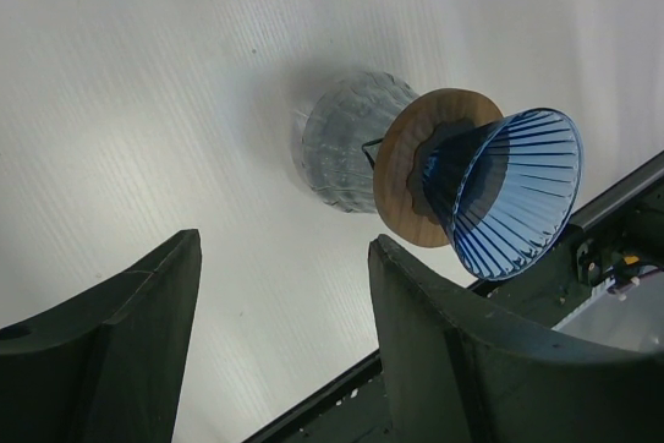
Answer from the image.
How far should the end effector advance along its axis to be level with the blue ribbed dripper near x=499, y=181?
The blue ribbed dripper near x=499, y=181: 0.115 meters.
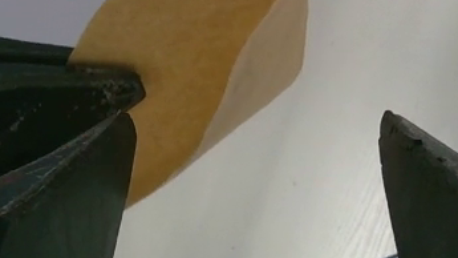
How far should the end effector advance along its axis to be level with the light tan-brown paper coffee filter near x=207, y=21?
The light tan-brown paper coffee filter near x=207, y=21: 0.028 meters.
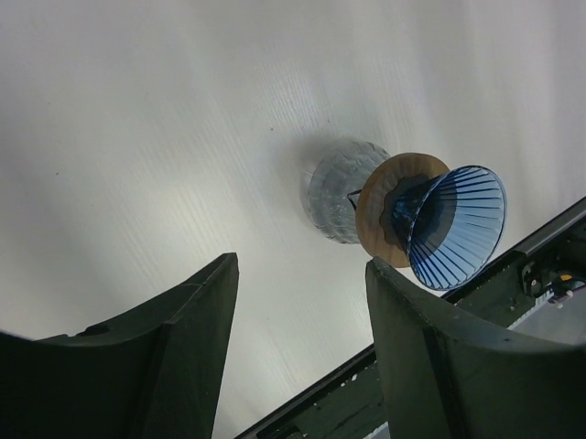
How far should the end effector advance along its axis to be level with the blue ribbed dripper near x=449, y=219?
The blue ribbed dripper near x=449, y=219: 0.120 meters.
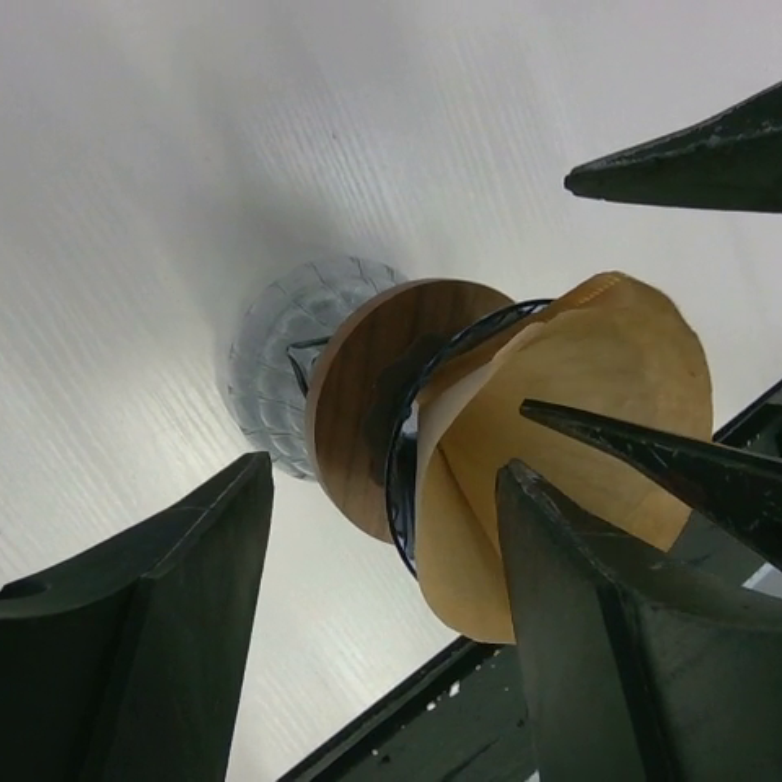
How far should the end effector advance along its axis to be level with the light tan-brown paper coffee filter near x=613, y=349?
The light tan-brown paper coffee filter near x=613, y=349: 0.047 meters.
